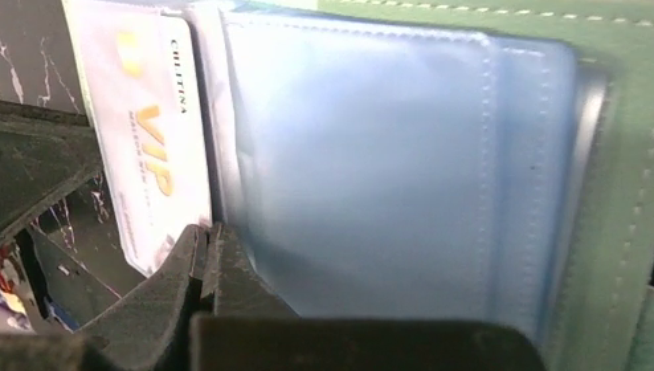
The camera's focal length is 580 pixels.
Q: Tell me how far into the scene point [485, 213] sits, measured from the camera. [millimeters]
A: 97 millimeters
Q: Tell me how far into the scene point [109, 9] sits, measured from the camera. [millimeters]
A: 142 millimeters
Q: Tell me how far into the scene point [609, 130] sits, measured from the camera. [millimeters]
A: 84 millimeters
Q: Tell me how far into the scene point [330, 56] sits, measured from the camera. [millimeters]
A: 104 millimeters
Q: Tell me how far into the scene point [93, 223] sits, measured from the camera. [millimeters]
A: 235 millimeters
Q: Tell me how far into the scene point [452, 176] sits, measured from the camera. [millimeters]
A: 98 millimeters
